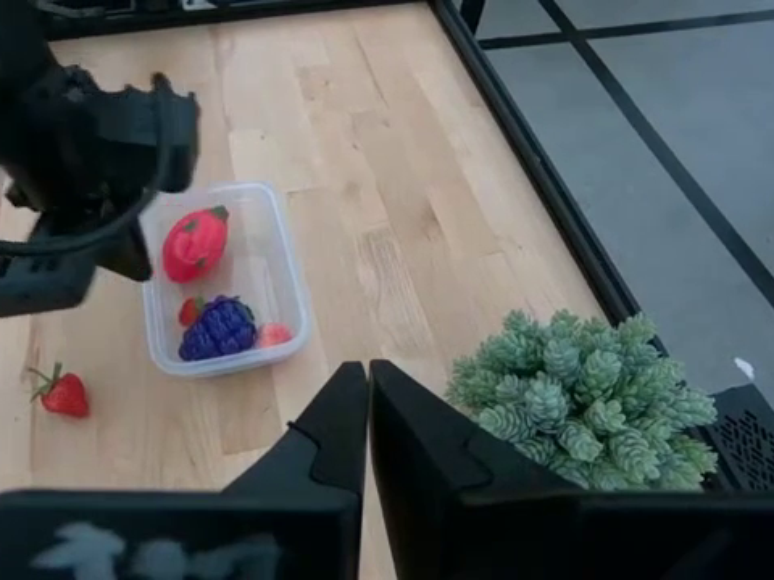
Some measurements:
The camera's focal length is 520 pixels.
**Question:** Suppose you tipped the photo onto its side so its top edge faced right. Which of the red fruit at [199, 236] or the small strawberry at [62, 393] would sit nearer the left edge?
**Answer:** The small strawberry

**Question:** If x runs from the photo's left edge rightward, is the small strawberry at [62, 393]'s x minus the red fruit at [199, 236]'s x negative?
**Answer:** Yes

**Question:** In a frame centered on the red fruit at [199, 236] with image x pointing right, is the x coordinate of the small strawberry at [62, 393] negative or positive?
**Answer:** Negative

